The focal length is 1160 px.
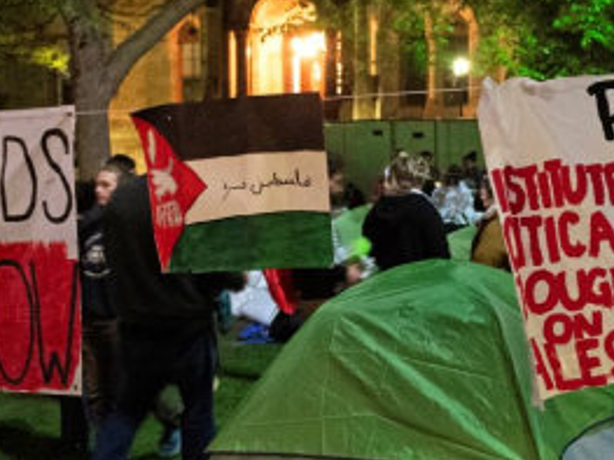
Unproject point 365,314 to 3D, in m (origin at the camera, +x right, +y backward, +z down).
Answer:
(0.28, -5.61, 0.40)

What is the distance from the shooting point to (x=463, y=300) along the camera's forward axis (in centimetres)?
556

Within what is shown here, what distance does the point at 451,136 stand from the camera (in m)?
27.6

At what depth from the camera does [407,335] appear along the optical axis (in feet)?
18.0

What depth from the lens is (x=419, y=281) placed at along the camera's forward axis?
5898 mm

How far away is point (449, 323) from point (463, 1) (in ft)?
37.9

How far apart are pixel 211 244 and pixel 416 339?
124 cm

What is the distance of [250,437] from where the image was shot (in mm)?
5517

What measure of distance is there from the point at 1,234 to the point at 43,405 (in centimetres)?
418

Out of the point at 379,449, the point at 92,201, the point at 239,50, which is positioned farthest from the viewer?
the point at 239,50

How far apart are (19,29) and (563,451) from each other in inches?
908

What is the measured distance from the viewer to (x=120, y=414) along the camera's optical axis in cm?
625

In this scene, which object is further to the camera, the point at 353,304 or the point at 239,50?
the point at 239,50

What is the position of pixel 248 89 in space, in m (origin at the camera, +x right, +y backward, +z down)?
(-1.88, -39.42, -4.68)

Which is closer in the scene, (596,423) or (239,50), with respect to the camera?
(596,423)

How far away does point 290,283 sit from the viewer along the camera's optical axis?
1132 centimetres

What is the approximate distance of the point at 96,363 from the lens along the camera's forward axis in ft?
25.5

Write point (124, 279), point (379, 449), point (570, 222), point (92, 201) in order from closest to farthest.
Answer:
1. point (570, 222)
2. point (379, 449)
3. point (124, 279)
4. point (92, 201)

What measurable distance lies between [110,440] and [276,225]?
1.41 metres

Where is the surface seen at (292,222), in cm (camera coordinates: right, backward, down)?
(-6, -598, -4)

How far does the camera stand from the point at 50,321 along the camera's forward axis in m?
5.46

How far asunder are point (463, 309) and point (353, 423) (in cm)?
75

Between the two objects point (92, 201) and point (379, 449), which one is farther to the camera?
point (92, 201)
